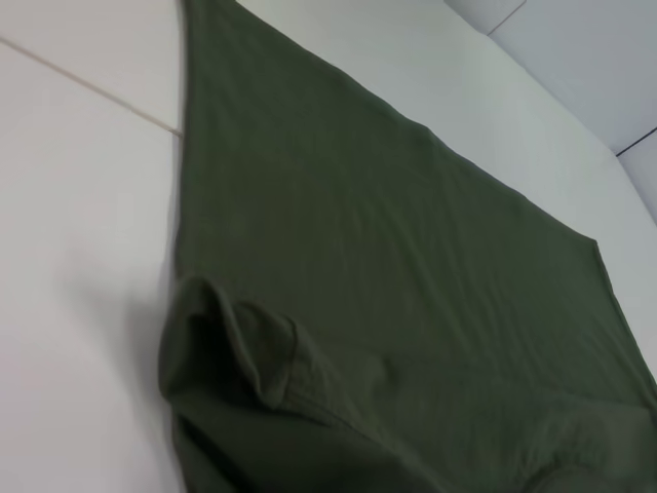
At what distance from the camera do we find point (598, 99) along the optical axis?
1060 mm

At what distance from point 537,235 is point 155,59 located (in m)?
0.400

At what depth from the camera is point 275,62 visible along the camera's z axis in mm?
429

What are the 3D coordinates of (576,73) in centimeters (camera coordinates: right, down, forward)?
(41.0, -28.5, 101.5)

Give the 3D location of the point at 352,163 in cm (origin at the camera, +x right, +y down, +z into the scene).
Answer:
(2.1, -5.9, 42.5)

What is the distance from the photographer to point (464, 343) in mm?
395

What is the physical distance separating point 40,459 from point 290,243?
169mm

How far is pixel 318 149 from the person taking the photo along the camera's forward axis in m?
0.404

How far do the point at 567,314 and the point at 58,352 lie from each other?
1.447 feet

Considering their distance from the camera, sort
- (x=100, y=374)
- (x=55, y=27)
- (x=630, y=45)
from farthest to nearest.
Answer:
(x=630, y=45)
(x=55, y=27)
(x=100, y=374)

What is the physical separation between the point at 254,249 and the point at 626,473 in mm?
330

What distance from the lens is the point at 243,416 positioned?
0.235m

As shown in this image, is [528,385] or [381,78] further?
[381,78]

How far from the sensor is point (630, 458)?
1.534ft

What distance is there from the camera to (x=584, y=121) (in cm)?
109.1

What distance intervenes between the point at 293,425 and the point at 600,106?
1005mm

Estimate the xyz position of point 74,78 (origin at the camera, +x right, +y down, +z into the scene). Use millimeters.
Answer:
(-115, -80, 293)

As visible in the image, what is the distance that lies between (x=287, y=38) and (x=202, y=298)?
27.5 centimetres

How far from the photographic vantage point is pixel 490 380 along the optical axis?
1.284 ft

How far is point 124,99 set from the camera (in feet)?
1.010

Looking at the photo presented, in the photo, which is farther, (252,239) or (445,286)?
(445,286)

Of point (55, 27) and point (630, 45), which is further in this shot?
point (630, 45)

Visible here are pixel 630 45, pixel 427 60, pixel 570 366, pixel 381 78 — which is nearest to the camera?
pixel 570 366
